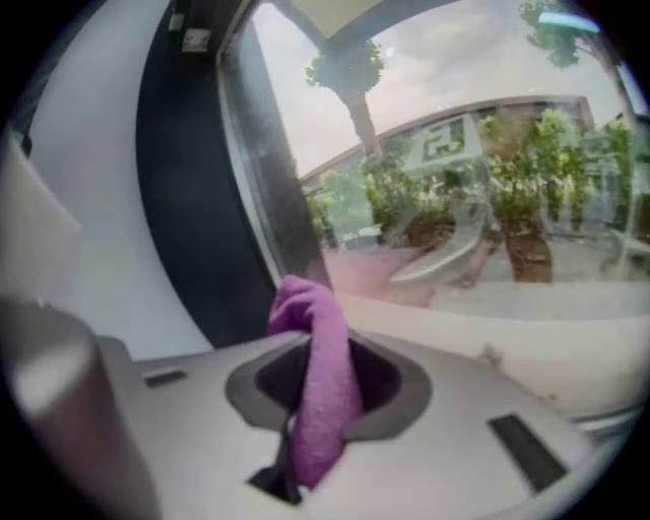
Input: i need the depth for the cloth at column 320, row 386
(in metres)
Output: In this image, the depth of the cloth at column 320, row 386 is roughly 0.069 metres.
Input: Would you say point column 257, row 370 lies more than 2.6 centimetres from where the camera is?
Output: Yes
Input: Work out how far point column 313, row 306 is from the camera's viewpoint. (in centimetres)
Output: Seen from the camera, point column 313, row 306 lies at a depth of 10.5 centimetres.
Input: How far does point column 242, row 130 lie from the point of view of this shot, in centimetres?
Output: The distance between the lens and point column 242, row 130 is 16.4 centimetres.
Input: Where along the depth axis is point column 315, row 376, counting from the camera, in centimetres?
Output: The range from the camera to point column 315, row 376 is 7.4 centimetres.
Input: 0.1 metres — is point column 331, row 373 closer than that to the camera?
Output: Yes
